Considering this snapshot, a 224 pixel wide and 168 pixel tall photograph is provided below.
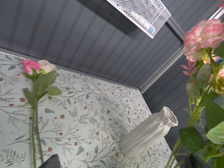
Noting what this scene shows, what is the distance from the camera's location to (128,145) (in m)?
0.485

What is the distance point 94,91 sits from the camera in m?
0.655

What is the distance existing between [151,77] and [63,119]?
0.712m

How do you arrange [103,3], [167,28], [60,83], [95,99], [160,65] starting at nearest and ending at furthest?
[103,3] → [60,83] → [95,99] → [167,28] → [160,65]

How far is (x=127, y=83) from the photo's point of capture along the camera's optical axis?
3.094 ft

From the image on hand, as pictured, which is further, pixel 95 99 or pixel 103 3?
pixel 95 99

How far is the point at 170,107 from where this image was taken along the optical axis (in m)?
0.831

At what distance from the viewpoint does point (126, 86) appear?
88.9 centimetres

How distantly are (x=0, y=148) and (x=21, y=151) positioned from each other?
0.042m

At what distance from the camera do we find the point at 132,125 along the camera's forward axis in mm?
659

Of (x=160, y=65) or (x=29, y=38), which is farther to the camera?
(x=160, y=65)

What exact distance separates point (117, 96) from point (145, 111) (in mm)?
228

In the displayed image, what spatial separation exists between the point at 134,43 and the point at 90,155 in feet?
1.782

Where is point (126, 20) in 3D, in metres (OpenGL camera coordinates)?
(0.072, 0.271, -0.597)

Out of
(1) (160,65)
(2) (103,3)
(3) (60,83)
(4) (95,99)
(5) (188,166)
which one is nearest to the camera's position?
(5) (188,166)

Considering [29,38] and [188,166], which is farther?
[29,38]

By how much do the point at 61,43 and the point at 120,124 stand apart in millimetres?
433

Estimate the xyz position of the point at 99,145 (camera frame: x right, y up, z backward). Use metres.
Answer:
(-0.045, -0.212, -0.474)

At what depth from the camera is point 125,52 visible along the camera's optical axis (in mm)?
726

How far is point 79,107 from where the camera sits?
1.755ft

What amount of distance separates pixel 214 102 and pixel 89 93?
20.84 inches

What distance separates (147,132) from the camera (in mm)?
432

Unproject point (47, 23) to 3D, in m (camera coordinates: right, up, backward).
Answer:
(-0.238, 0.211, -0.515)
